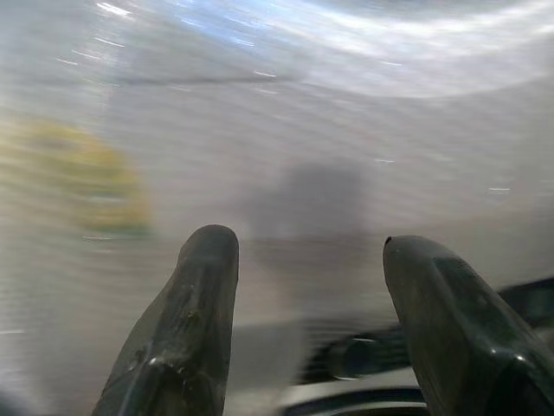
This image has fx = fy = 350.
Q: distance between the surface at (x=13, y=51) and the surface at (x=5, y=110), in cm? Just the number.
2.7
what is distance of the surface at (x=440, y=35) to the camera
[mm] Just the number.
175
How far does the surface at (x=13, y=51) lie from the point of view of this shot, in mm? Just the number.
148
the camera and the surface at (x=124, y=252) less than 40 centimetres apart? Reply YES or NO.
YES
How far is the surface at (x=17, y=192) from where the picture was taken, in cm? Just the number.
17.7
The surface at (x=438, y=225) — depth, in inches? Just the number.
9.5
